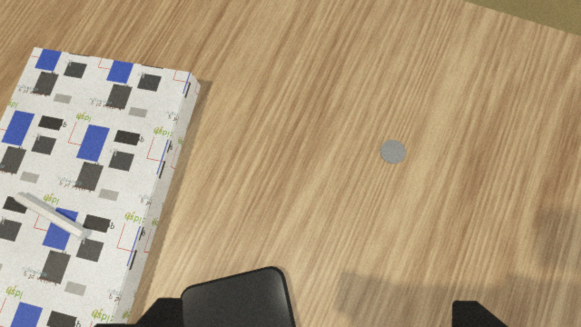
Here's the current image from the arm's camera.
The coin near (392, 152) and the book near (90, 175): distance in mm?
About 232 mm
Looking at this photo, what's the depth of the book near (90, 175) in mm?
About 259 mm
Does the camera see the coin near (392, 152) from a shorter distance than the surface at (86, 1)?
Yes
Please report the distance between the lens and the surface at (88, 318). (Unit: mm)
About 231 mm
